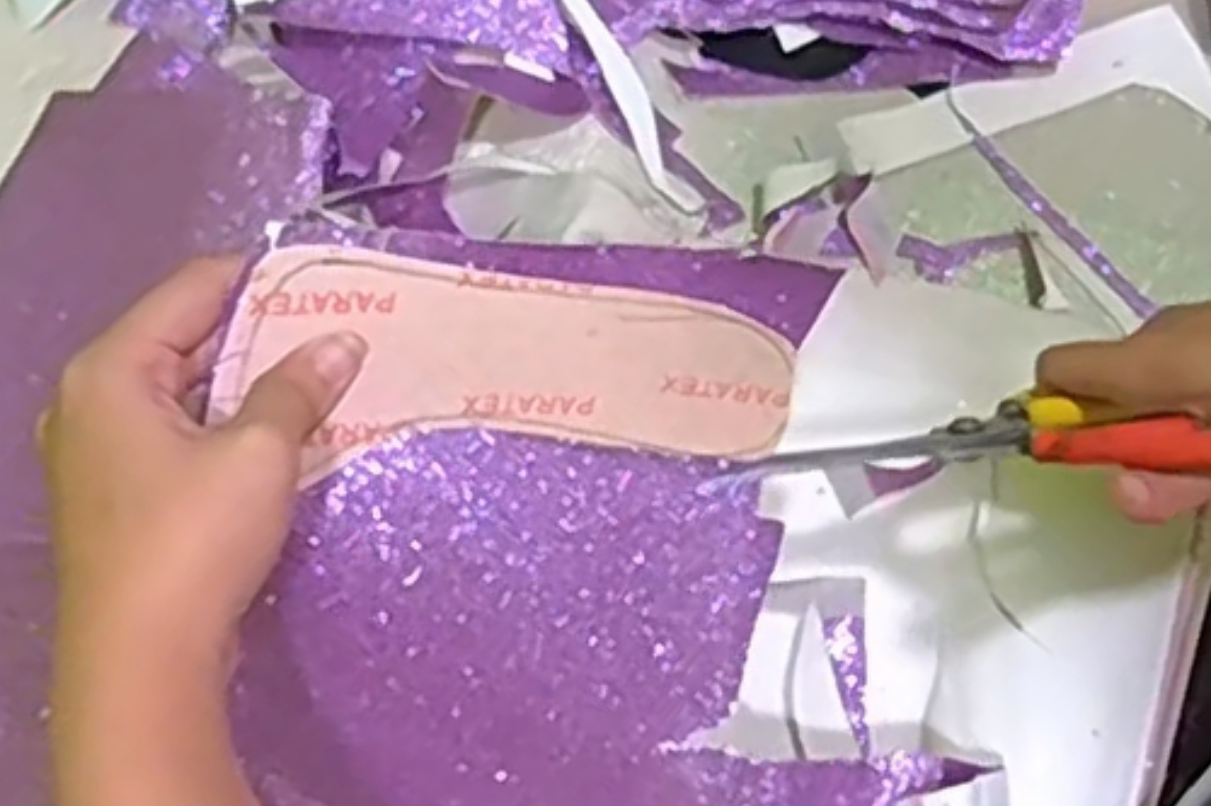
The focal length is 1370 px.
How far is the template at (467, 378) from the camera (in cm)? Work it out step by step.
Edge pixels: (215, 360), (795, 360)
True span ≈ 16.5 cm
Span in pixels = 795 - 215 = 580 px
Distance from the camera = focal length · true span / span in pixels = 1370 · 16.5 / 580 = 39.0 cm
